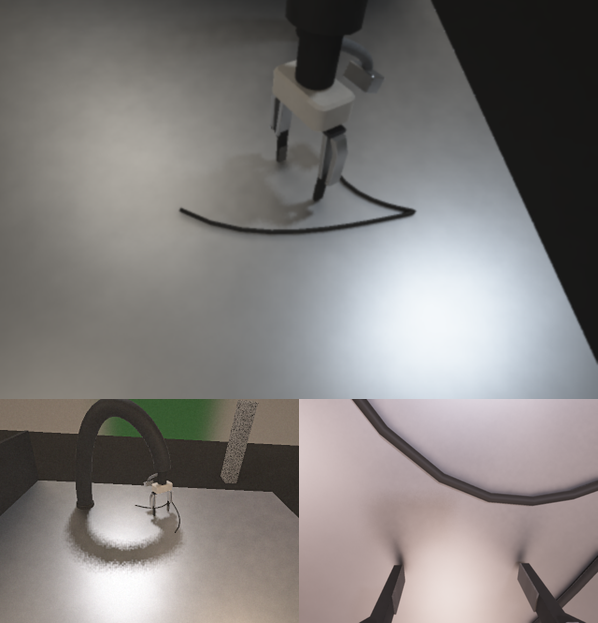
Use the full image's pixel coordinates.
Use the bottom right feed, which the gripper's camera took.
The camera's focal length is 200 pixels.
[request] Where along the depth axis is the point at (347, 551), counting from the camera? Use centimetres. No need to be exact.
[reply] 13 cm
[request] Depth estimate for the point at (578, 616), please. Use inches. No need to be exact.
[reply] 7 in
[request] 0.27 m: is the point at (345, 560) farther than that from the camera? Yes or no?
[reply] No
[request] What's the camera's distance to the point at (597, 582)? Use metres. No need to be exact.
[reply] 0.15 m
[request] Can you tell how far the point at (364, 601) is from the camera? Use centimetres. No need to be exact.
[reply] 15 cm
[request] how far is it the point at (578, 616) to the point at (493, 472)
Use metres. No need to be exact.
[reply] 0.15 m
